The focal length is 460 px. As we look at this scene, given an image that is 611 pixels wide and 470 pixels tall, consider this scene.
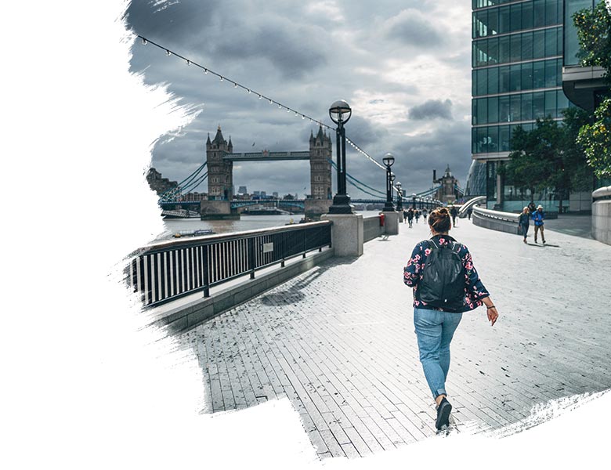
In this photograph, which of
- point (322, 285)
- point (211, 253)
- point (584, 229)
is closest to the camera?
point (211, 253)

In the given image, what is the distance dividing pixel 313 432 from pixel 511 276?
27.8 ft

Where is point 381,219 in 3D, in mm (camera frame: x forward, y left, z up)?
(25469, -4166, 842)

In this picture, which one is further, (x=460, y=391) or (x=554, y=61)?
(x=554, y=61)

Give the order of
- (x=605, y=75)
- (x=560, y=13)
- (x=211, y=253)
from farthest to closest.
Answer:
(x=560, y=13)
(x=605, y=75)
(x=211, y=253)

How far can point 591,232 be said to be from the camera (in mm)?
20547

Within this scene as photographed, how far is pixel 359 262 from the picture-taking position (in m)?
13.4

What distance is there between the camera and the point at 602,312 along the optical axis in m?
6.80

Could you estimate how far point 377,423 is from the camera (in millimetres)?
3506

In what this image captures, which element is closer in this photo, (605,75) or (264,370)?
(264,370)

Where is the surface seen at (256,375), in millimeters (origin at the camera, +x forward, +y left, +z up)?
(4461, 473, -1357)

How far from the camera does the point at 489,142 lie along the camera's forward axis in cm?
5375

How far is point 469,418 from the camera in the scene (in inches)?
140

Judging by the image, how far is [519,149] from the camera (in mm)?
41656

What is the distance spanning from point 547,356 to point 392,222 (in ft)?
73.1

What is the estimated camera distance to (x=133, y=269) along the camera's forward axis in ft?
16.9

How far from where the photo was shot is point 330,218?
48.8 feet

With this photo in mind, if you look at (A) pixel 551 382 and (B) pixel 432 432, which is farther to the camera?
(A) pixel 551 382

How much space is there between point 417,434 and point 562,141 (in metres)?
40.1

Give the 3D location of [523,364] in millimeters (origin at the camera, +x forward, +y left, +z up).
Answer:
(4723, -2230, -1325)

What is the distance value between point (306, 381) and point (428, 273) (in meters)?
1.66

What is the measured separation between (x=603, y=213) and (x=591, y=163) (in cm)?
338

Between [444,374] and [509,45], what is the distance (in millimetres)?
58829
